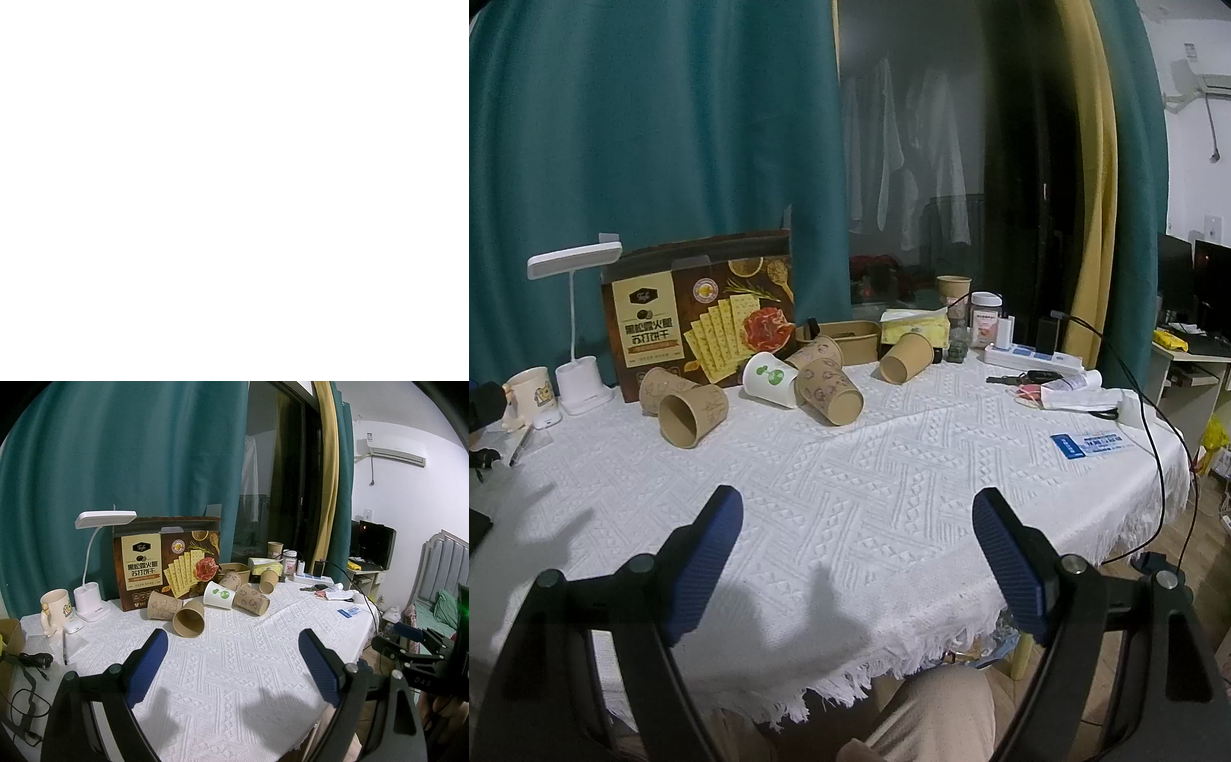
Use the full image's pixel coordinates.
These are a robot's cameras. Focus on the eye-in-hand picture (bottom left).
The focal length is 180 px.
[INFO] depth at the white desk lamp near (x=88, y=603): 38.7 centimeters
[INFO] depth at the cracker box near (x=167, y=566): 49.4 centimeters
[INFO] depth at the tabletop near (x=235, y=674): 30.3 centimeters
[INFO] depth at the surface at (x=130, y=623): 41.0 centimeters
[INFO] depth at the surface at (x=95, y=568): 46.1 centimeters
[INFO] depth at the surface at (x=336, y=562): 112.4 centimeters
